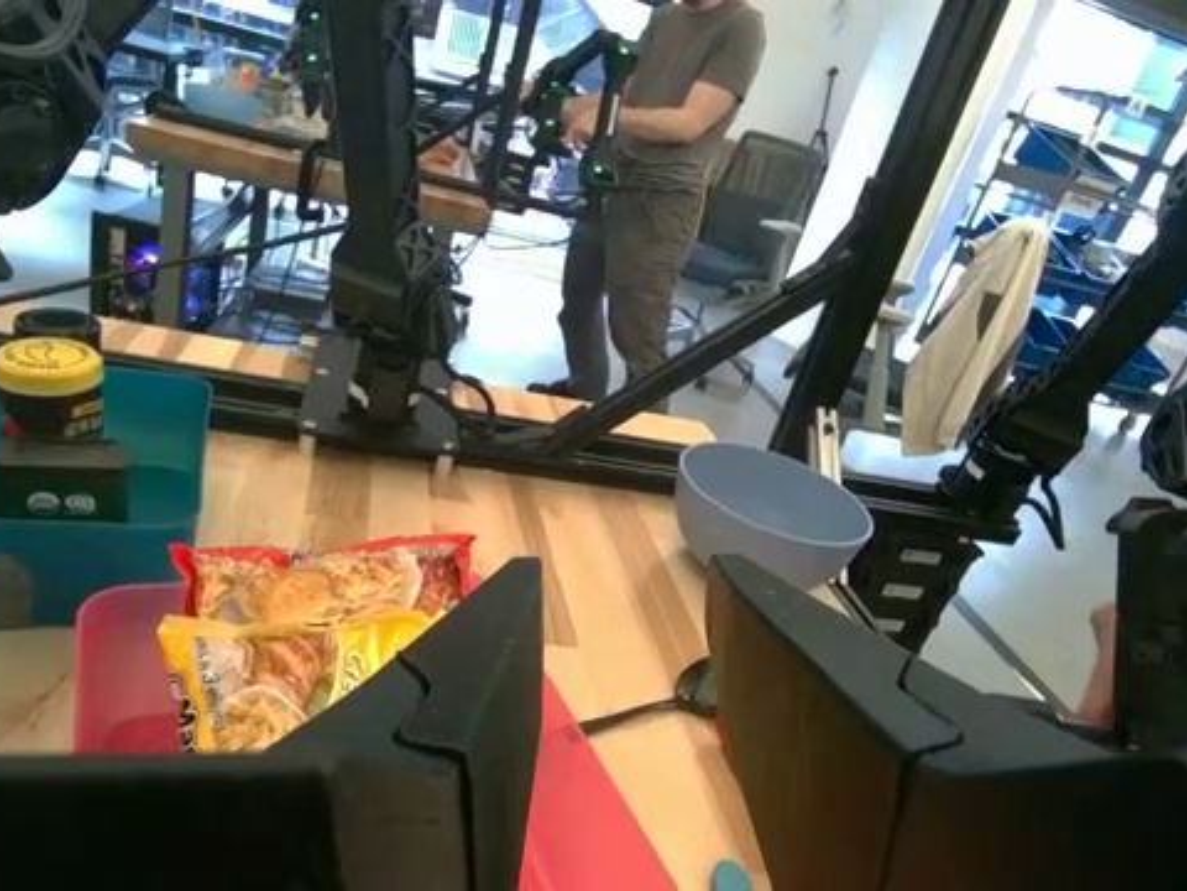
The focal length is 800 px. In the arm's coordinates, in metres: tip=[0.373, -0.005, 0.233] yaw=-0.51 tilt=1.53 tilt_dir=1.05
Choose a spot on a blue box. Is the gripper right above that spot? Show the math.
Blue box: at (82, 558)
Spot straight below the gripper: below the picture
Error right in the picture ≈ -0.205 m
Error up in the picture ≈ 0.241 m
Picture right, in the arm's axes = (cos(yaw), sin(yaw)) = (cos(-0.51), sin(-0.51)) = (0.873, -0.488)
Picture up, in the arm's axes = (-sin(yaw), cos(yaw)) = (0.488, 0.873)
Move = error right × picture right + error up × picture up = -0.205 × (0.873, -0.488) + 0.241 × (0.488, 0.873) = (-0.061, 0.310) m
Target = tip + move = (0.373, -0.005) + (-0.061, 0.310) = (0.312, 0.305) m
Length of the move = √((-0.061)² + 0.310²) = 0.316 m
Lined up (within 0.02 m)? 0.316 ≥ 0.02, so no
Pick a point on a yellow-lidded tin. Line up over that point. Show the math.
Yellow-lidded tin: at (45, 367)
Spot straight below the gripper: below the picture
Error right in the picture ≈ -0.259 m
Error up in the picture ≈ 0.305 m
Picture right, in the arm's axes = (cos(yaw), sin(yaw)) = (cos(-0.51), sin(-0.51)) = (0.873, -0.488)
Picture up, in the arm's axes = (-sin(yaw), cos(yaw)) = (0.488, 0.873)
Move = error right × picture right + error up × picture up = -0.259 × (0.873, -0.488) + 0.305 × (0.488, 0.873) = (-0.077, 0.393) m
Target = tip + move = (0.373, -0.005) + (-0.077, 0.393) = (0.296, 0.388) m
Length of the move = √((-0.077)² + 0.393²) = 0.400 m
Lined up before moving (within 0.02 m)? 0.400 ≥ 0.02, so no
